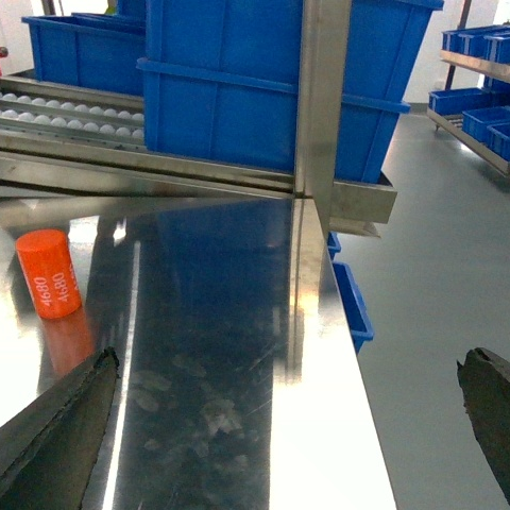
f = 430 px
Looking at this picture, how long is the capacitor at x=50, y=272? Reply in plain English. The object referred to as the capacitor at x=50, y=272 is roughly 9.3 cm long.
